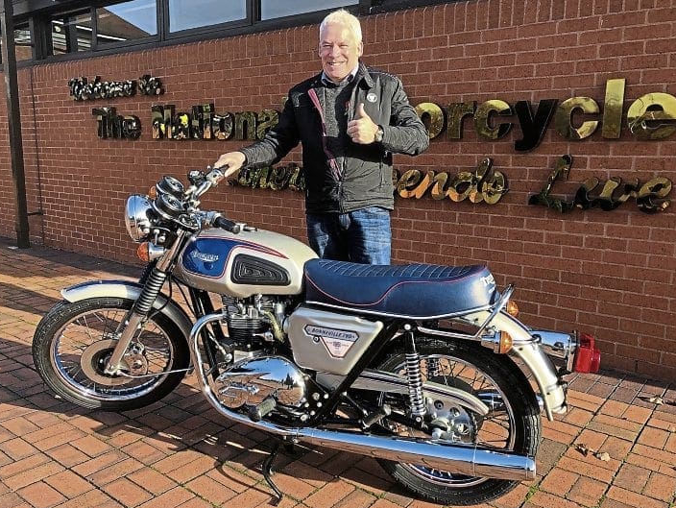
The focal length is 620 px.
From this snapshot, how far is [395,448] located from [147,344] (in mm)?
1473

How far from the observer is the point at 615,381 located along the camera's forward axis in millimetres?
3991

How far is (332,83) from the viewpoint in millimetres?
3042

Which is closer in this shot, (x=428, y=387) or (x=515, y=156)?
(x=428, y=387)

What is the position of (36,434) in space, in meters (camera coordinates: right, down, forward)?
(-1.54, 0.92, 3.17)

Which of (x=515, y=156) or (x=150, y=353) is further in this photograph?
(x=515, y=156)

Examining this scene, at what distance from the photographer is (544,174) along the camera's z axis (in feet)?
13.9

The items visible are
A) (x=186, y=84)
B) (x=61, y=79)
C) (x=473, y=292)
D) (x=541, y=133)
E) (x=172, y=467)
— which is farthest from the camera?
(x=61, y=79)

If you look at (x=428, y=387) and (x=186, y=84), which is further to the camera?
(x=186, y=84)

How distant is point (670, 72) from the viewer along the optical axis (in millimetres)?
3730

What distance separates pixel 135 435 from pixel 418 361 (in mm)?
1593

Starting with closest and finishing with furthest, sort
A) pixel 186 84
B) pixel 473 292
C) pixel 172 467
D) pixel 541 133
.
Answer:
pixel 473 292
pixel 172 467
pixel 541 133
pixel 186 84

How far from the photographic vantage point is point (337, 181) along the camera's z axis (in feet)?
10.1

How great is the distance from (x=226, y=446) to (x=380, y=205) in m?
1.43

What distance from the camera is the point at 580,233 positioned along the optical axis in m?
4.16

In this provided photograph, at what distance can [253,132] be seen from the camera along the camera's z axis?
5943mm

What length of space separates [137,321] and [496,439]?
1.78 m

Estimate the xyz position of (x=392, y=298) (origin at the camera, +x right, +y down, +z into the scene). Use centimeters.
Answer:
(21, 17, 245)

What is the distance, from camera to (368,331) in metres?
2.50

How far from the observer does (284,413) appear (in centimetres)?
275

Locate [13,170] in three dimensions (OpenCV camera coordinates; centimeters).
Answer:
(-421, -108, 805)

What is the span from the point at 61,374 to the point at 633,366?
350cm

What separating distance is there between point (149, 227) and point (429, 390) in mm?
1458
